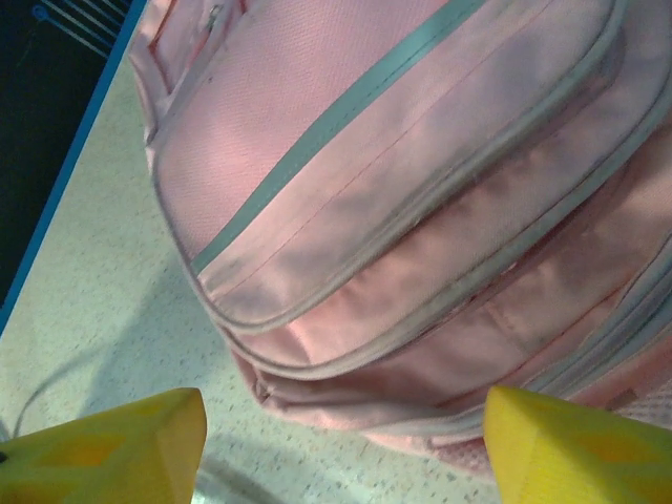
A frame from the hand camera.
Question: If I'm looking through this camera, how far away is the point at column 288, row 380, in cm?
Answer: Estimated at 20.2 centimeters.

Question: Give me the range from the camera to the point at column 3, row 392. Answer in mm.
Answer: It's roughly 524 millimeters from the lens.

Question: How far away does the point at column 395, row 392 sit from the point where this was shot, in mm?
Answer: Approximately 177 millimeters.

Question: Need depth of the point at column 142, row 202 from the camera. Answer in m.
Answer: It's roughly 0.459 meters from the lens.

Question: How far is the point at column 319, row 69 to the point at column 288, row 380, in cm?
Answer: Somewhere around 14.9 centimeters.

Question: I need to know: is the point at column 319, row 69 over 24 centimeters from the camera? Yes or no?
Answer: No

